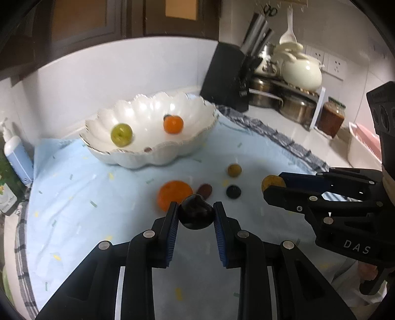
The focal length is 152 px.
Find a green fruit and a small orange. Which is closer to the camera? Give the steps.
Green fruit: pixel (121, 134), depth: about 27.0 cm
Small orange: pixel (173, 124), depth: about 31.3 cm
Comparison: 27.0 < 31.3
Closer to the camera: green fruit
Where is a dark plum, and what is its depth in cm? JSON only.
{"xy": [195, 212], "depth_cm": 10.8}
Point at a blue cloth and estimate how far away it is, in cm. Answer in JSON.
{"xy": [81, 197], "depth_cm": 19.9}
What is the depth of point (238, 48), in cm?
30.9
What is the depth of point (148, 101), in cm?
38.0
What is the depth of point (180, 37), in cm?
34.7
